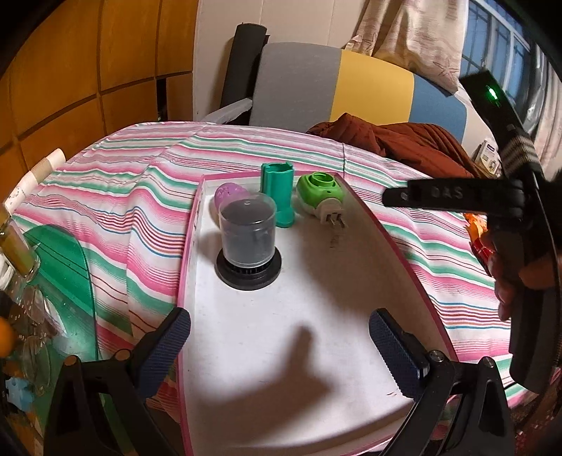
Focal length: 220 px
Prompt: Find the upright teal plastic tube-shaped holder. Give the pixel, then the depth in mm.
Response: (279, 193), 230 millimeters

Prompt: How much more remote from the camera is the spot at (346, 320) than the spot at (367, 380) (mm)?
Response: 37

Prompt: I want to know how far the spot at (235, 373) is from the spot at (139, 274). (Unit: mm)
Response: 122

